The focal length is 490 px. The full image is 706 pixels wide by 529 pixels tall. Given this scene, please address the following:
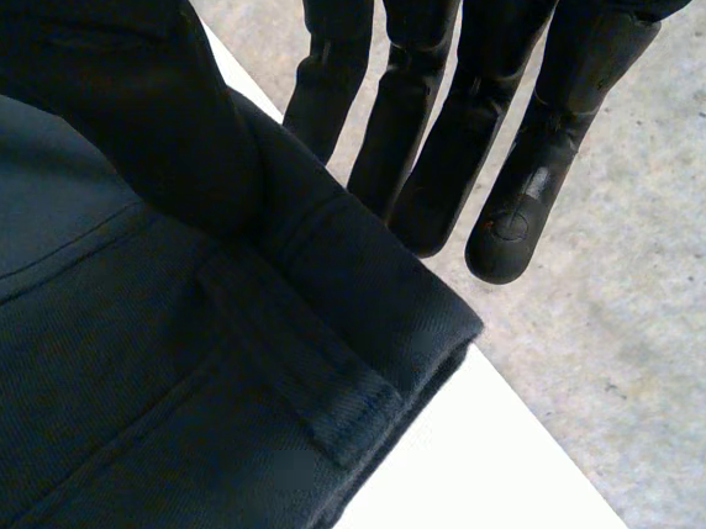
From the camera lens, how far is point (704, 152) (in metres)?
0.551

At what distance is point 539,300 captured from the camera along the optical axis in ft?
2.148

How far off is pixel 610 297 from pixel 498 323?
0.482 ft

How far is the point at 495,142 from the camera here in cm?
66.6

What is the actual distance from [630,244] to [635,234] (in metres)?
0.013

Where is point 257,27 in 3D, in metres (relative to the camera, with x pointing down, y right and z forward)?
(-0.408, -0.165, 0.835)

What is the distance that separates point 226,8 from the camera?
2.837 feet

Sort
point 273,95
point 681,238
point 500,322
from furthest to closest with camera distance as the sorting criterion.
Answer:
point 273,95 → point 500,322 → point 681,238

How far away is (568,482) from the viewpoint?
0.604 m

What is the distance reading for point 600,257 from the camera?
61.4cm

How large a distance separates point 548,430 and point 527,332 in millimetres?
139

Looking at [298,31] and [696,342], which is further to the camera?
[298,31]

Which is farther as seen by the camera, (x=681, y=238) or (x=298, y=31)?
(x=298, y=31)

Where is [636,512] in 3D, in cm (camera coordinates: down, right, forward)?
(32.0, 36.6, 62.2)

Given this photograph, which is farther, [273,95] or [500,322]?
[273,95]

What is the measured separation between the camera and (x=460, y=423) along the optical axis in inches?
20.86

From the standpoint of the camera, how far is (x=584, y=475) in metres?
0.648

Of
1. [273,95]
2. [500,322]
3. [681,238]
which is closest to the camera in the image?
[681,238]

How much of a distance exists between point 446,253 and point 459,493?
35.6 centimetres

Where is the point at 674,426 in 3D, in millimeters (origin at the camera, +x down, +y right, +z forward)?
(198, 394, 592)

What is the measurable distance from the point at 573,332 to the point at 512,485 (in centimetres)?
22.6

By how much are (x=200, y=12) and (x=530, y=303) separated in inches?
30.44

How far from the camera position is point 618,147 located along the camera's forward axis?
592mm
